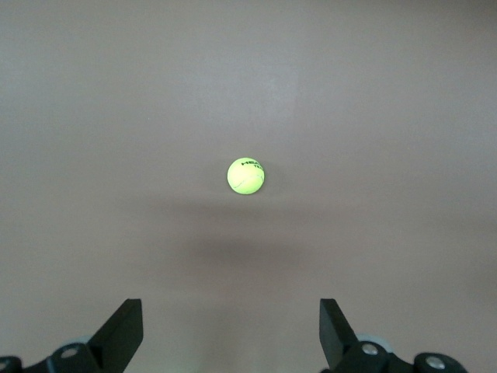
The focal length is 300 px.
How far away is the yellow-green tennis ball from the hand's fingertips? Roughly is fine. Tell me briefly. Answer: Right now, the yellow-green tennis ball is 14 inches from the gripper tips.
